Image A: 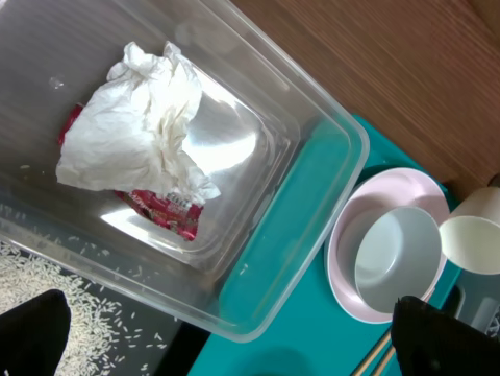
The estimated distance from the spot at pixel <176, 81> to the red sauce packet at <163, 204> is 10 cm.
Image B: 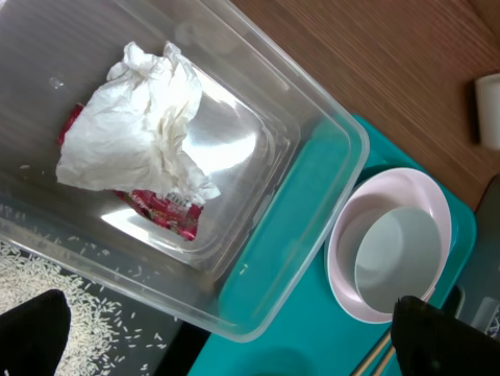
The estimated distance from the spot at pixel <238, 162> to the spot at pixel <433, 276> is 26 cm.
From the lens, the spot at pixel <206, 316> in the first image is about 25 cm away.
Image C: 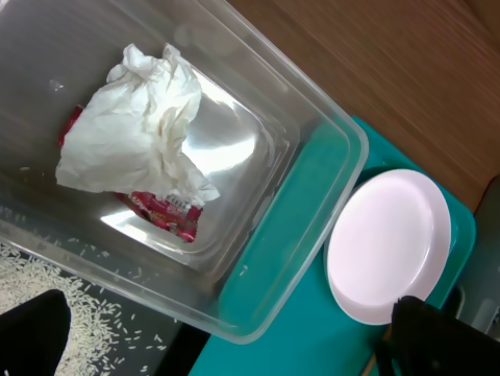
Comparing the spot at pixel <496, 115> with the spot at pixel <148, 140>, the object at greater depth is the spot at pixel <496, 115>.
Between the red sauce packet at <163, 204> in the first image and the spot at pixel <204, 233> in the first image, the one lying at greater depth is the spot at pixel <204, 233> in the first image.
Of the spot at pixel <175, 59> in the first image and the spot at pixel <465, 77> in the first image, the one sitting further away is the spot at pixel <465, 77> in the first image.
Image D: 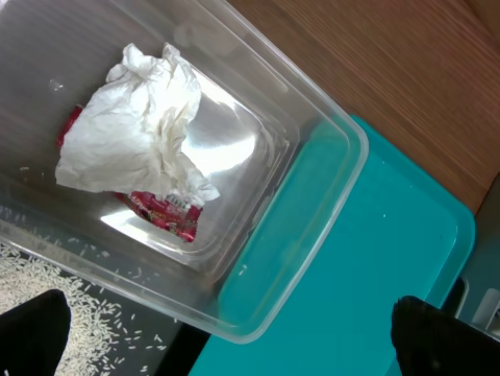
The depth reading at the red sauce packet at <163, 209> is 27 cm.
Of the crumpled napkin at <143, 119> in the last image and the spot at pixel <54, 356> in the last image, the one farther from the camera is the crumpled napkin at <143, 119> in the last image.
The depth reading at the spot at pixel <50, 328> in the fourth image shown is 8 cm.
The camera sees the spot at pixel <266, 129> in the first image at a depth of 34 cm.
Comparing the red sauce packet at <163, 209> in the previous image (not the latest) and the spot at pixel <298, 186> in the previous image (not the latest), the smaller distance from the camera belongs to the red sauce packet at <163, 209> in the previous image (not the latest).
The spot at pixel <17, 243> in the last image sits 18 cm from the camera.
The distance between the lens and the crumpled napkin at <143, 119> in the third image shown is 26 cm.
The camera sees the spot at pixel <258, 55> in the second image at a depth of 24 cm.
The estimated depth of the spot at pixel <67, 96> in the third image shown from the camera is 27 cm.
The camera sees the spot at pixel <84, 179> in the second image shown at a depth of 24 cm.
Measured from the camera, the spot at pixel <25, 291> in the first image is 28 cm away.
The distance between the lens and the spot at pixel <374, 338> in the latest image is 44 cm.
